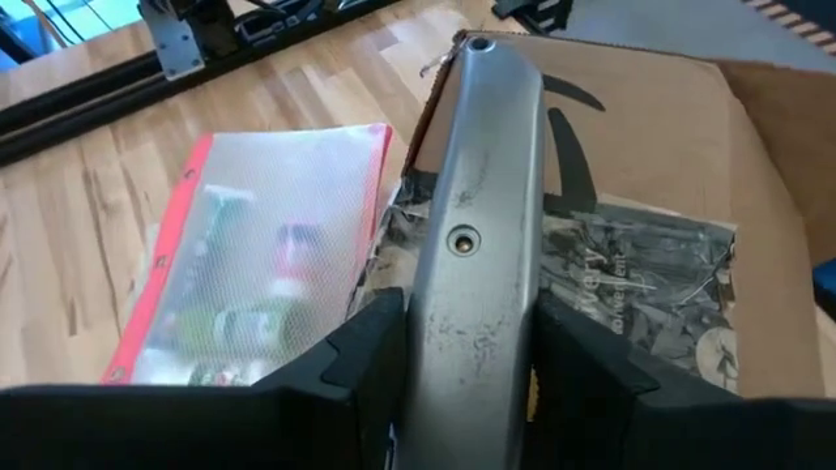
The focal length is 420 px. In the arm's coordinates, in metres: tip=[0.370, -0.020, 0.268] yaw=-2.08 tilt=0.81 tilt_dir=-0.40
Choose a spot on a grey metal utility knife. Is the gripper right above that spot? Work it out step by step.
Grey metal utility knife: at (473, 248)
Where the gripper would land: (460, 312)
Error right in the picture ≈ 0.004 m
Error up in the picture ≈ 0.011 m
Picture right, in the arm's axes = (cos(yaw), sin(yaw)) = (cos(-2.08), sin(-2.08)) = (-0.487, -0.873)
Picture up, in the arm's axes = (-sin(yaw), cos(yaw)) = (0.873, -0.487)
Move = error right × picture right + error up × picture up = 0.004 × (-0.487, -0.873) + 0.011 × (0.873, -0.487) = (0.008, -0.009) m
Target = tip + move = (0.370, -0.020) + (0.008, -0.009) = (0.378, -0.029) m
Length of the move = √(0.008² + (-0.009)²) = 0.012 m
Lined up (within 0.02 m)? 0.012 < 0.02, so yes
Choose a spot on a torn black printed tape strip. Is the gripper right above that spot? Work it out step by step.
Torn black printed tape strip: at (627, 282)
Where the gripper would land: (460, 312)
Error right in the picture ≈ 0.048 m
Error up in the picture ≈ 0.012 m
Picture right, in the arm's axes = (cos(yaw), sin(yaw)) = (cos(-2.08), sin(-2.08)) = (-0.487, -0.873)
Picture up, in the arm's axes = (-sin(yaw), cos(yaw)) = (0.873, -0.487)
Move = error right × picture right + error up × picture up = 0.048 × (-0.487, -0.873) + 0.012 × (0.873, -0.487) = (-0.013, -0.048) m
Target = tip + move = (0.370, -0.020) + (-0.013, -0.048) = (0.357, -0.068) m
Length of the move = √((-0.013)² + (-0.048)²) = 0.050 m
Lined up (within 0.02 m)? 0.050 ≥ 0.02, so no
